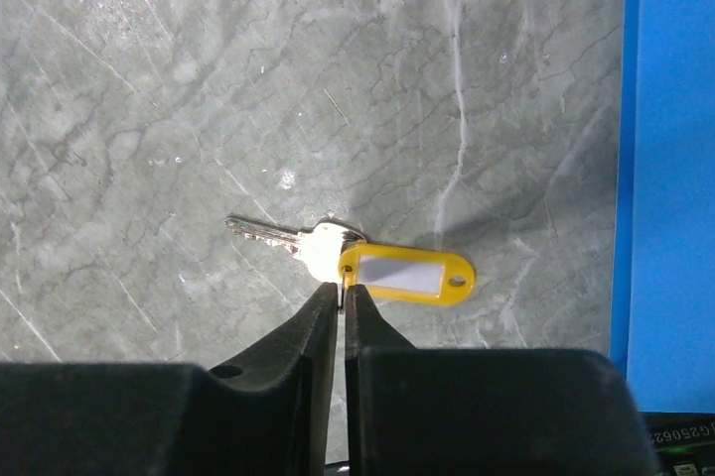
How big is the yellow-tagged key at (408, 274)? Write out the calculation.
Physical size ≈ 4.8 cm
Edge pixels: (339, 266), (473, 282)
Apparent size = √((473 − 339)² + (282 − 266)²) = 135 px
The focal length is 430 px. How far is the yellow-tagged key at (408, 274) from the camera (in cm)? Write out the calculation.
Depth = focal length × physical size / apparent size = 430 × 4.8 / 135 = 15.3 cm
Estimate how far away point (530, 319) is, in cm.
15.8
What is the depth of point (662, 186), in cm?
10.8
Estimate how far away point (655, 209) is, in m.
0.111
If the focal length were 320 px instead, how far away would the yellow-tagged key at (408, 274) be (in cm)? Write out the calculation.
Depth = focal length × physical size / apparent size = 320 × 4.8 / 135 = 11.4 cm
